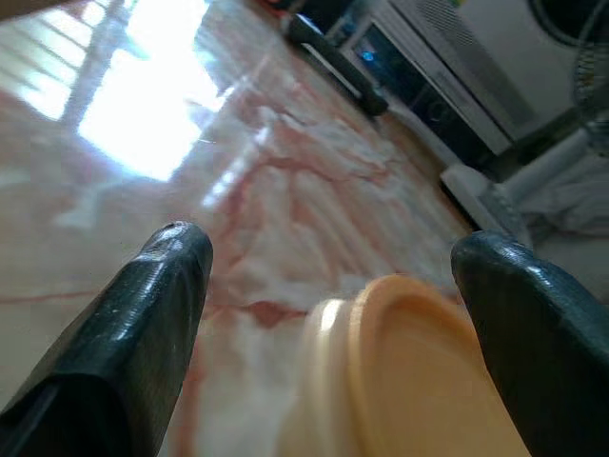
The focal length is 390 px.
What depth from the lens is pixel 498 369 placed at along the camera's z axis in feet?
0.27

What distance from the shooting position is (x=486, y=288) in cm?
8.7

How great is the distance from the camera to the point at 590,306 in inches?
2.58

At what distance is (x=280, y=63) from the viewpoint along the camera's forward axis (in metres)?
0.48

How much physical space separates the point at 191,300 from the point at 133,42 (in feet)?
0.82

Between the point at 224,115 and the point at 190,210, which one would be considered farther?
the point at 224,115

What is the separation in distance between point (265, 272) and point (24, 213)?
107 mm

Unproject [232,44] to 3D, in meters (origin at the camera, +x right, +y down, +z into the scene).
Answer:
(-0.080, -0.192, 0.403)

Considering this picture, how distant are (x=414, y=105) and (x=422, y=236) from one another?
2.287 feet

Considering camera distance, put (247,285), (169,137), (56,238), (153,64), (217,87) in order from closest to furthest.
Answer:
(56,238)
(247,285)
(169,137)
(153,64)
(217,87)

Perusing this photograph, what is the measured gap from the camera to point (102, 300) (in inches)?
2.59

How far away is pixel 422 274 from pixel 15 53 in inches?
12.82

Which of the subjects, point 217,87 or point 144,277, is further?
point 217,87

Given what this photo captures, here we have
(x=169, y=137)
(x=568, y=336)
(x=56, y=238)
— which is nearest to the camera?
(x=568, y=336)

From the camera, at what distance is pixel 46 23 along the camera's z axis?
8.34 inches

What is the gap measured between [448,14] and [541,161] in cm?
41.3

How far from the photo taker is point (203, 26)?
38.1cm

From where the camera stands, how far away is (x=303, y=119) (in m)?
0.40

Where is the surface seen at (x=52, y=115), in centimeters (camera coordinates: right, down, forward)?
(-11.5, -5.0, 17.2)

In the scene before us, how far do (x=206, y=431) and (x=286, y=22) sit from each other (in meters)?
0.59

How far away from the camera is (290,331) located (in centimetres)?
18.7

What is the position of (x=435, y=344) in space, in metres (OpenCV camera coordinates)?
(0.056, 0.051, 0.170)
